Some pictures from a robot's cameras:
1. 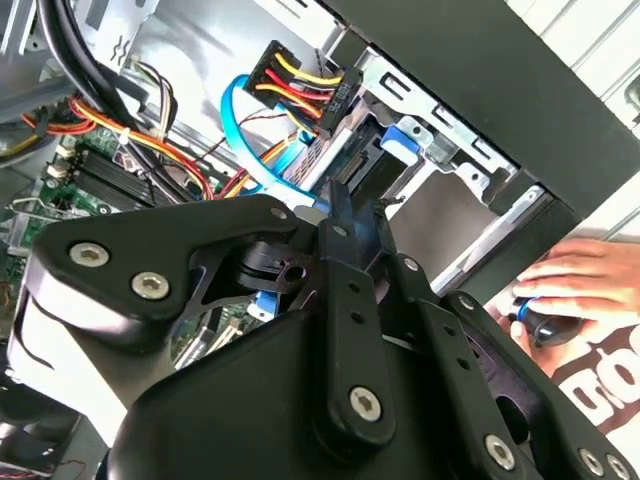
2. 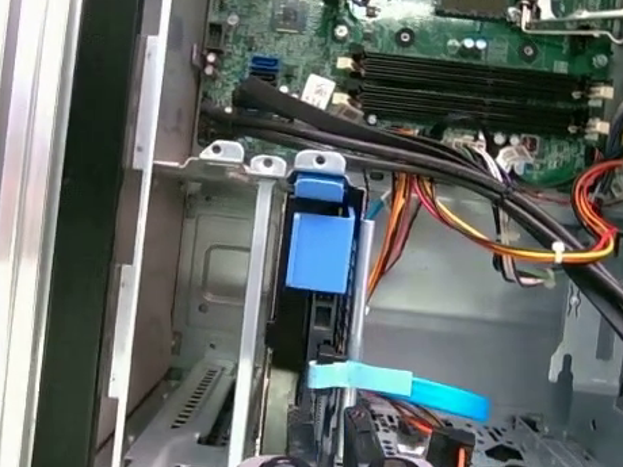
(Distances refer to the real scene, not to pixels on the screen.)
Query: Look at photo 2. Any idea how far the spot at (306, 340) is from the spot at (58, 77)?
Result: Close to 26.2 cm.
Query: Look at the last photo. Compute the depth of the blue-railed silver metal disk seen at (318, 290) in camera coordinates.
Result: I'd say 18.7 cm.
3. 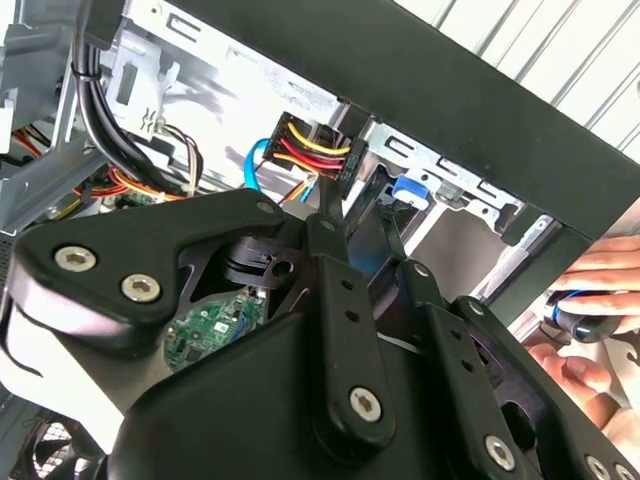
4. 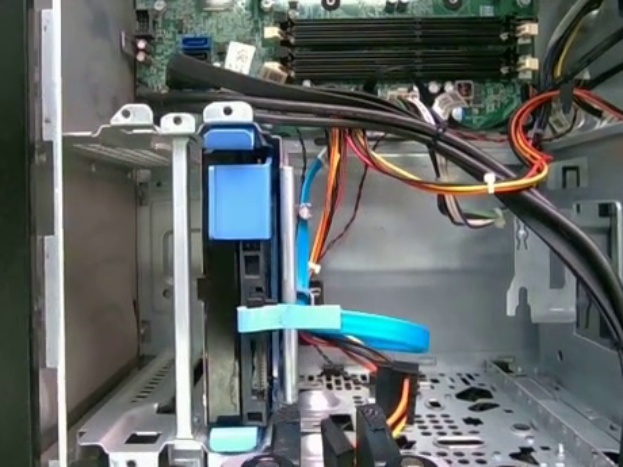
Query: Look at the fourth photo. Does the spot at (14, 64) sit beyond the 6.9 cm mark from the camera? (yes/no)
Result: Yes
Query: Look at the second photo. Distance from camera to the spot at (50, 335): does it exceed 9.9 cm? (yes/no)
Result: Yes
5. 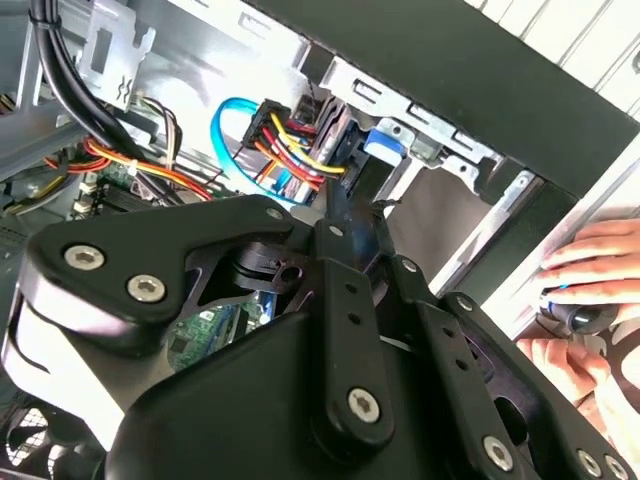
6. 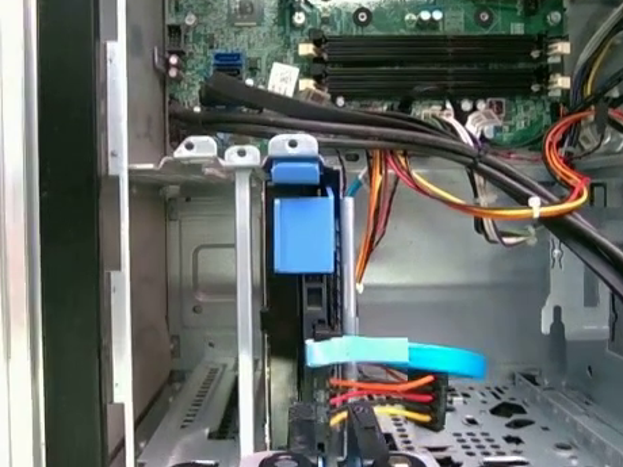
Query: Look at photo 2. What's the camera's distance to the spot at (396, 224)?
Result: The spot at (396, 224) sits about 27.2 cm away.
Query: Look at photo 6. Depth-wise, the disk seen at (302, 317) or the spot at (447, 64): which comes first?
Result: Should be the disk seen at (302, 317).
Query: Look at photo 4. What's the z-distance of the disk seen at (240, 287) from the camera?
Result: 19.4 cm.
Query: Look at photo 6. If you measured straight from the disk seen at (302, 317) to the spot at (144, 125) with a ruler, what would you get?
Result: About 14.9 cm.
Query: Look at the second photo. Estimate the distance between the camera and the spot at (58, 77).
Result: It's roughly 34.2 cm from the lens.
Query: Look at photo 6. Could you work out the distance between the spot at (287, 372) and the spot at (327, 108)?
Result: Approximately 12.7 cm.
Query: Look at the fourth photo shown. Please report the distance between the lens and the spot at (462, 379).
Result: The camera is 32.8 cm from the spot at (462, 379).
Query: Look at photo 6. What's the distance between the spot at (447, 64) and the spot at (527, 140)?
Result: Around 6.7 cm.
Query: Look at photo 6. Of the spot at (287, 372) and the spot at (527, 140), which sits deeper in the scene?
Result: It would be the spot at (527, 140).
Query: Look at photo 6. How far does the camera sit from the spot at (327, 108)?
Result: 25.6 cm or so.
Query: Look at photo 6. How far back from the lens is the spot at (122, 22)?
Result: 17.3 cm from the camera.
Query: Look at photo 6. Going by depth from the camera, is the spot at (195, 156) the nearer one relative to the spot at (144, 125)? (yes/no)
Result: Yes
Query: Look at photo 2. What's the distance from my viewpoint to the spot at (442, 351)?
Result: The depth is 34.7 cm.
